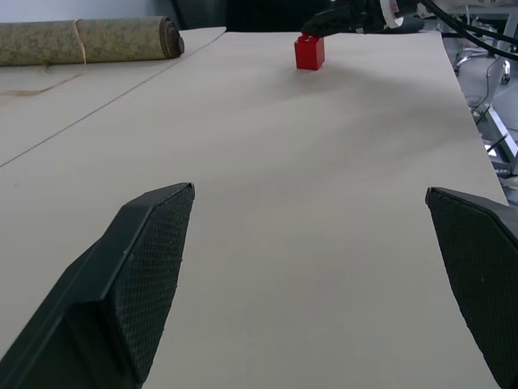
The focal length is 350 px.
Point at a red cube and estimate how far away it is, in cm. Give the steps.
Location: (310, 52)
Opposite edges: (309, 36), (309, 69)
Apparent span = 69 - 36 = 33 px
Actual span ≈ 4.5 cm
Depth = focal length * actual span / apparent span = 350 * 4.5 / 33 = 47.7 cm
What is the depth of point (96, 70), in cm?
57.3
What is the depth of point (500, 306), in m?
0.07
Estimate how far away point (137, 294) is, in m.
0.07
